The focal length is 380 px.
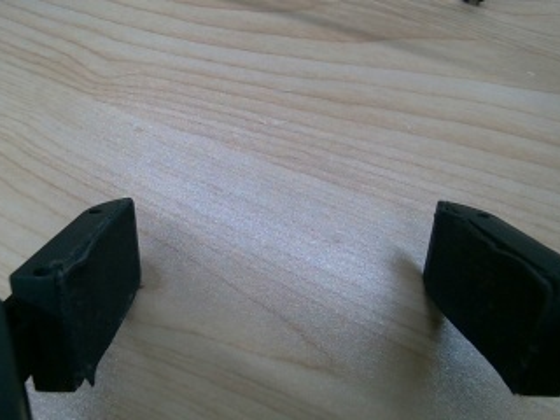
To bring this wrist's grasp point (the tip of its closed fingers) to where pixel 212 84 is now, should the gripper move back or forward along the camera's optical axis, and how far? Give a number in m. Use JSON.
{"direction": "forward", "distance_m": 0.021}

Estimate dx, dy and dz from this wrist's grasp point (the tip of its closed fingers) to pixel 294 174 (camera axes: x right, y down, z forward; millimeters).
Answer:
(4, -18, 7)

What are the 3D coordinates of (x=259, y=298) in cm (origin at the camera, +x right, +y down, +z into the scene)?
(-0.6, 2.3, 10.1)

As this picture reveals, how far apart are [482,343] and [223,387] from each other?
2.25 inches

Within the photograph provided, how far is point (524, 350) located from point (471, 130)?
0.09m

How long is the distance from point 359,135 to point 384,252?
0.04 metres

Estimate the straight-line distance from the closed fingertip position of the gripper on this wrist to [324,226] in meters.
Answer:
0.01

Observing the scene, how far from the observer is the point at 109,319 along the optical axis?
0.242ft

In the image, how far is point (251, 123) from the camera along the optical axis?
12.7 cm

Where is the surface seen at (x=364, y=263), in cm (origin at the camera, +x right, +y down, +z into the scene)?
(2.3, 1.5, 10.8)

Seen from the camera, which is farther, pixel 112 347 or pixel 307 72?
pixel 307 72

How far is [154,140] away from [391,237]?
0.08m

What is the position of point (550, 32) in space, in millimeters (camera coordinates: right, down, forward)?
(106, -70, 158)

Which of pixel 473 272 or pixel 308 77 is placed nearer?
pixel 473 272

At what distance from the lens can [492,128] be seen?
133 mm

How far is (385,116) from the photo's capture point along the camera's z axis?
0.13 meters

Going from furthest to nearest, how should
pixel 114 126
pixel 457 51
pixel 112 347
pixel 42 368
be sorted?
pixel 457 51 → pixel 114 126 → pixel 112 347 → pixel 42 368

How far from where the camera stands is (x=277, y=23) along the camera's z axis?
0.15 meters

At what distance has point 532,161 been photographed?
0.13 meters

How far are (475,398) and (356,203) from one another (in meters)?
0.06

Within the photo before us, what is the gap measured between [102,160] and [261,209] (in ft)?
0.17

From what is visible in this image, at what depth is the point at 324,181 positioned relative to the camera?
0.391 ft

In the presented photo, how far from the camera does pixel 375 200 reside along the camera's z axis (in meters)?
0.12

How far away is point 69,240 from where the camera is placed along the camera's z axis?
0.219 ft

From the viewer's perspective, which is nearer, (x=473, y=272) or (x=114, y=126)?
(x=473, y=272)

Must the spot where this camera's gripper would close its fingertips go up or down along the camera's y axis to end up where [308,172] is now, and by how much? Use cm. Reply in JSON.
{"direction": "up", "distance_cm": 1.8}

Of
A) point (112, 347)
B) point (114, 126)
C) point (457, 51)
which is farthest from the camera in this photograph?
point (457, 51)
